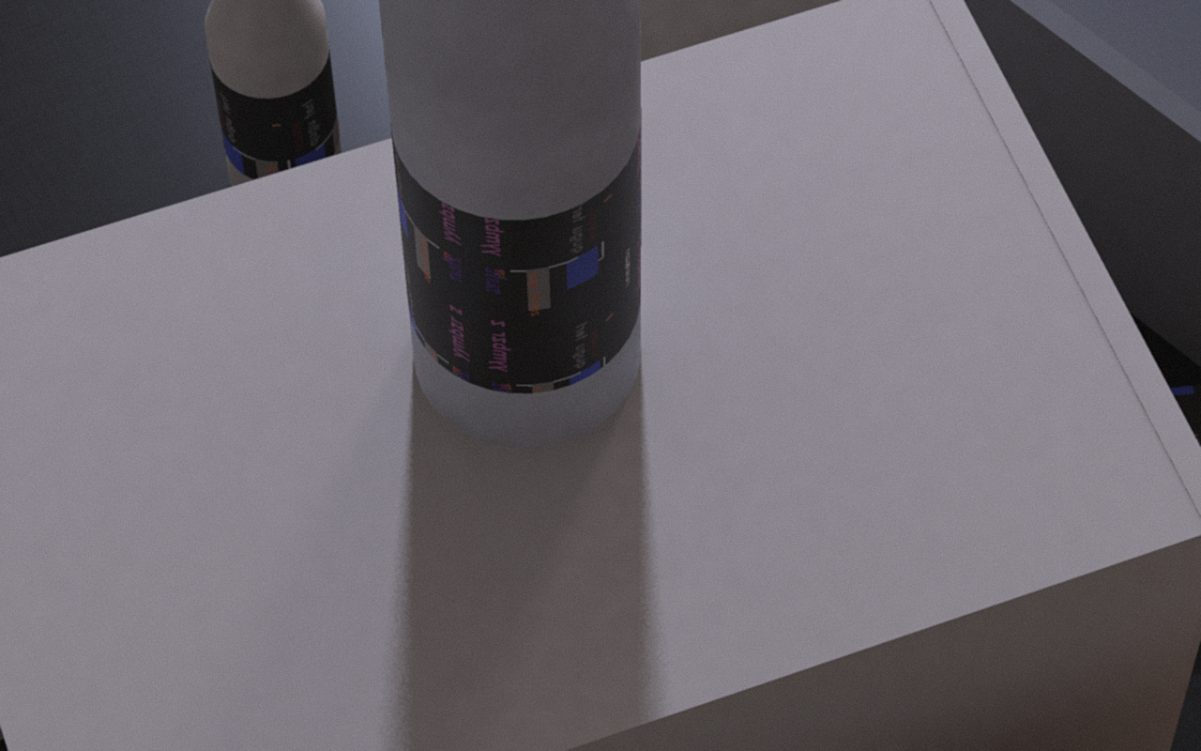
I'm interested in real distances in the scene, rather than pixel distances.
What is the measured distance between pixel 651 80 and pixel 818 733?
278 mm

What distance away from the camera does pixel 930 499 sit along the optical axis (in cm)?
140.0

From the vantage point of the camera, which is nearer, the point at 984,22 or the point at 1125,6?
the point at 984,22

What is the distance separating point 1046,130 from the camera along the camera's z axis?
185.5 centimetres

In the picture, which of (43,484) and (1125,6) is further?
(1125,6)

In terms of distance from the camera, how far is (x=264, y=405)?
1424 millimetres

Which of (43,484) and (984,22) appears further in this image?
(984,22)

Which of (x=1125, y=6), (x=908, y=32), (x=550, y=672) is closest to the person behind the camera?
(x=550, y=672)

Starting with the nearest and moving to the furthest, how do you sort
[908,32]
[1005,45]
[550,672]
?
[550,672] → [908,32] → [1005,45]

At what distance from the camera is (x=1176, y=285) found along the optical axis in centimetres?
185.9

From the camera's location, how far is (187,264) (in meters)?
1.458

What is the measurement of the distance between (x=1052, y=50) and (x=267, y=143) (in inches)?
15.60

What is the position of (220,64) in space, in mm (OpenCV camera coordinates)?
(-188, -154, 1835)

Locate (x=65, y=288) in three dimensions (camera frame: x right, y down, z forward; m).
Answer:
(-0.209, -0.034, 1.453)

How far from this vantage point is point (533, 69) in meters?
1.213

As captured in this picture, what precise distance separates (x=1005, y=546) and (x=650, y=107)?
0.241 metres

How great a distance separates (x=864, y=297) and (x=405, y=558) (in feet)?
0.689

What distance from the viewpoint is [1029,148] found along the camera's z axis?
4.867ft

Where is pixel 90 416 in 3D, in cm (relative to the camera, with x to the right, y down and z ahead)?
(-19.5, 1.6, 142.2)

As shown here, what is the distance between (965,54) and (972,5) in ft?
1.081

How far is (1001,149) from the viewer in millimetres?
1484

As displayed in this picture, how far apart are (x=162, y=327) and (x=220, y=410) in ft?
0.148

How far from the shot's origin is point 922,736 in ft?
4.766
